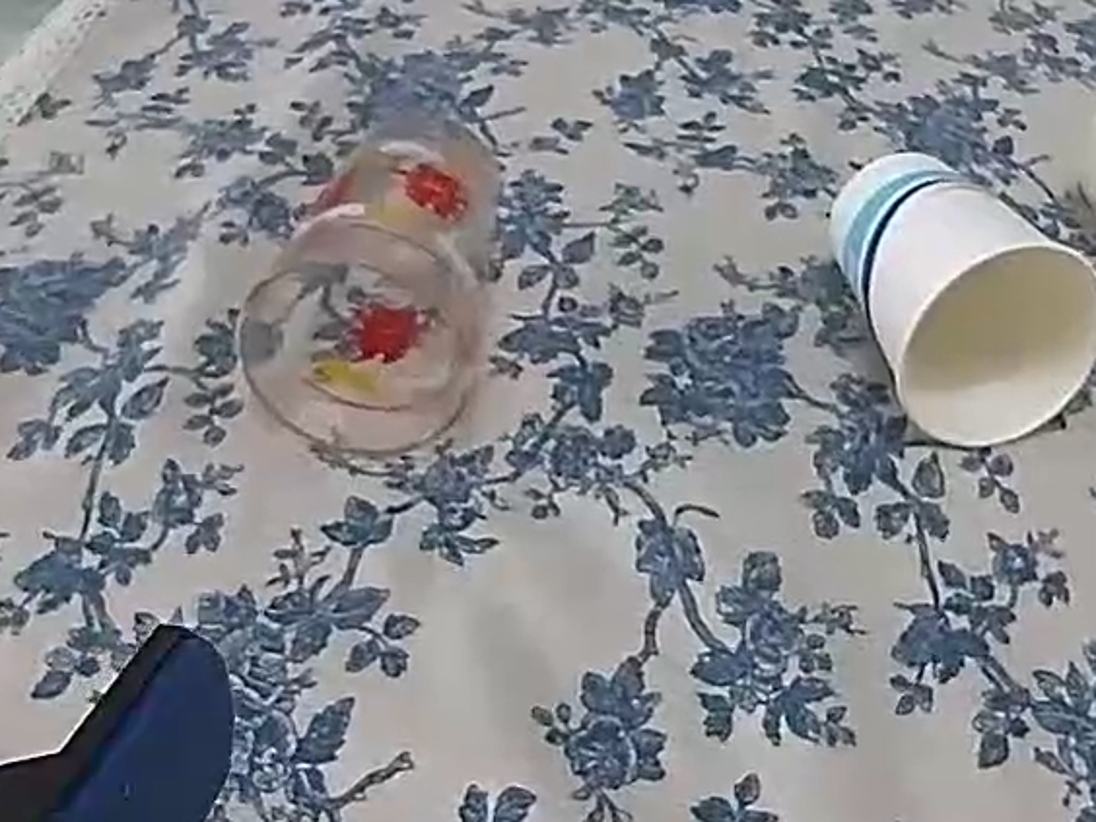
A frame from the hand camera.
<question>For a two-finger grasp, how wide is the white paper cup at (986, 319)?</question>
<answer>approximately 6.0 cm</answer>
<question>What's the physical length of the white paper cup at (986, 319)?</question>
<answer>approximately 9.7 cm</answer>
